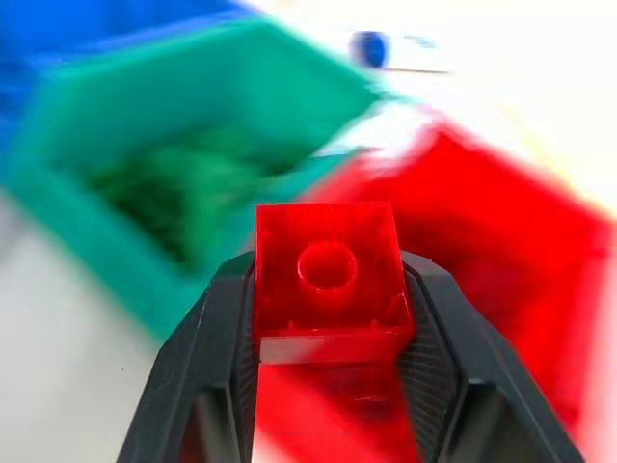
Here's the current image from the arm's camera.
From where the picture was taken, the red block @ (334,280) is about 0.084 m away.
The z-distance from the camera to the surface at (156,165) is 0.209 m.
The z-distance from the camera to the surface at (258,330) is 0.076 m.
